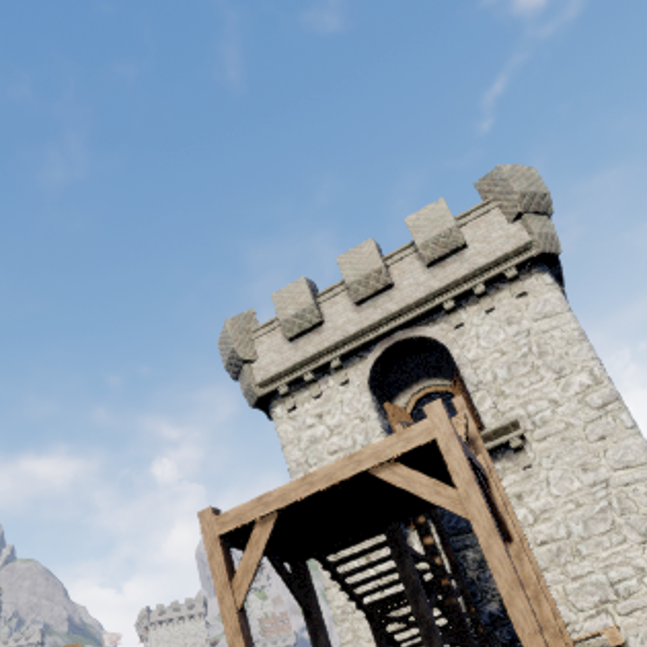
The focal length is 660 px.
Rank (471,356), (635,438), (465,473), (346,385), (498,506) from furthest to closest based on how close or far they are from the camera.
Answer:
(346,385)
(471,356)
(635,438)
(498,506)
(465,473)

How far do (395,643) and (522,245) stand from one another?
487 inches

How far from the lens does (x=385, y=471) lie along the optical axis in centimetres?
909

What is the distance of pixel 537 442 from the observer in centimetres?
1834

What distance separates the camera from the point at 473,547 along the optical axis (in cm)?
1769

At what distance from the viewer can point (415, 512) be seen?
456 inches

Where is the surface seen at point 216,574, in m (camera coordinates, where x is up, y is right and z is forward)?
(-3.80, -1.61, 9.32)

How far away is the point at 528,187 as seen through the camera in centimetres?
2130

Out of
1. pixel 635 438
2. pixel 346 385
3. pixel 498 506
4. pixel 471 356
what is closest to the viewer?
pixel 498 506

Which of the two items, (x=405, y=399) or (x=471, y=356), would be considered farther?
(x=405, y=399)

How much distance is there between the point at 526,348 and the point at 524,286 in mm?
2011

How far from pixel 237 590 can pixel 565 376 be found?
1283cm

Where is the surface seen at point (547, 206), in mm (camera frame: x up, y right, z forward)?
(3306, 6767, 21371)

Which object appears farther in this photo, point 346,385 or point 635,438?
point 346,385

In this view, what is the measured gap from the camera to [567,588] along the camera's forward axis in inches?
642

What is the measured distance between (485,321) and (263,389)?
7.53m

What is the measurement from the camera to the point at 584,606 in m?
16.0

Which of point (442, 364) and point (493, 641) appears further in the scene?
point (442, 364)

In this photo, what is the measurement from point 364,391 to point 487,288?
4905 mm

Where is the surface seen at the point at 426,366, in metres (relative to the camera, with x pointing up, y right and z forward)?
(-1.60, 3.38, 22.11)

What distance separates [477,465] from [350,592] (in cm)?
428

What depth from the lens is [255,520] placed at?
31.2 feet

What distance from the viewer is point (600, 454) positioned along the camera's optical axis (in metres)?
17.5
